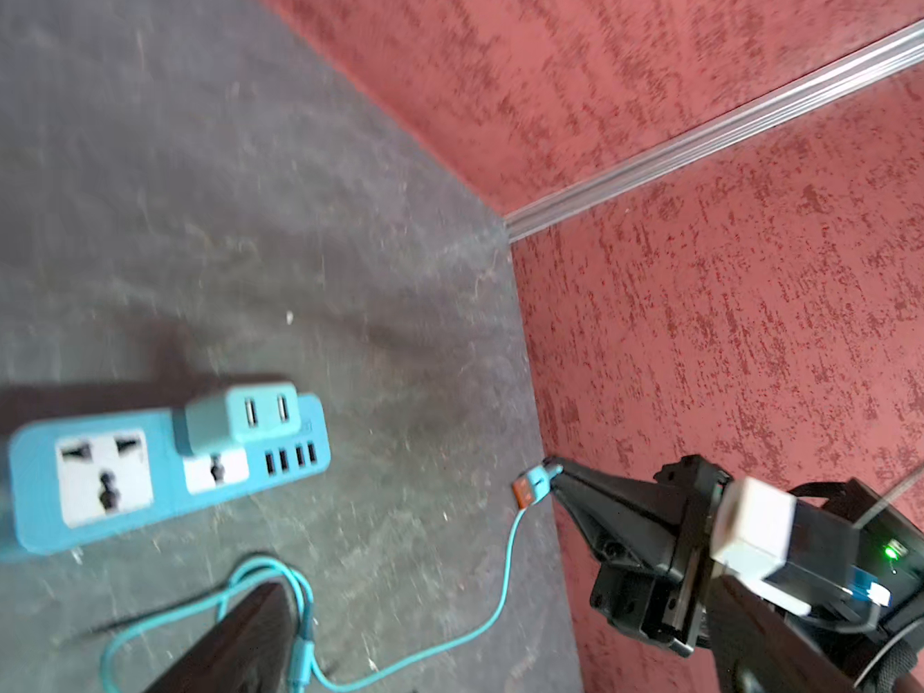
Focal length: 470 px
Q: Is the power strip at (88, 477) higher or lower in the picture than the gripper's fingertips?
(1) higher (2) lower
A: (1) higher
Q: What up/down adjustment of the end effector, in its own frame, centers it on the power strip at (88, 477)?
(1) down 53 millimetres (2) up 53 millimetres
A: (1) down 53 millimetres
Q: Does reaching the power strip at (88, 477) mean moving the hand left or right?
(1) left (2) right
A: (1) left
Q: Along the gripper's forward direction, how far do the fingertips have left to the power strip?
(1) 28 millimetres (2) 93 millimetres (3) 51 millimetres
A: (2) 93 millimetres
